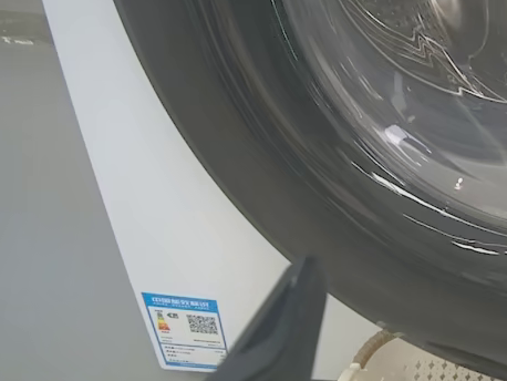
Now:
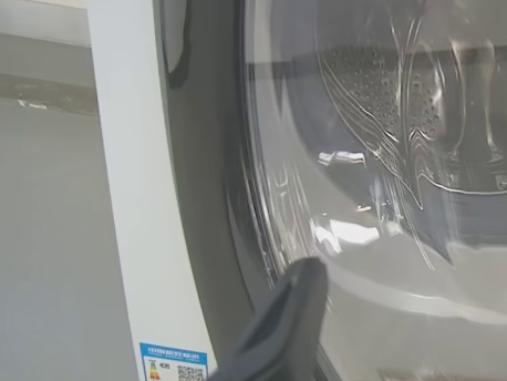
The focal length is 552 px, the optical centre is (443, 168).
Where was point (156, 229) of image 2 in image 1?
[139, 169]
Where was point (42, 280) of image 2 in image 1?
[43, 228]
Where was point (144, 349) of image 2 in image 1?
[147, 299]
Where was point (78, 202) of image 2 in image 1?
[75, 142]
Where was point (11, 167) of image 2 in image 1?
[2, 110]
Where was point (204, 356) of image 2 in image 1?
[214, 303]
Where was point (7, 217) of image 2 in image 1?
[1, 163]
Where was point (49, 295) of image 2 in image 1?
[51, 243]
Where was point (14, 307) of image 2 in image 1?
[16, 257]
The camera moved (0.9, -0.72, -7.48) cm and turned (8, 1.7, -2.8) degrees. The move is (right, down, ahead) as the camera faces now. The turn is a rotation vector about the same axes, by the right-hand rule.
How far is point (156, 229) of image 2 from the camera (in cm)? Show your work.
In image 1: (139, 169)
Lens distortion: small
Corrected for the turn = (139, 169) rotated by (-8, -1.7, 2.8) degrees = (113, 232)
Disparity in x = 113 - 156 = -43 px
Pixels from centre = 113 - 443 = -330 px
Depth = (focal length × move right - pixels from centre × move ahead) / disparity = (552 × 0.9 - (-330) × (-7.48)) / (-43) = (496.8 - 2468.4) / (-43) = -1971.6 / (-43) = 45.9 cm
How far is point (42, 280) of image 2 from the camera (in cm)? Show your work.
In image 1: (43, 228)
Lens distortion: too large to triangulate
Depth by eye ≈ 73.6 cm
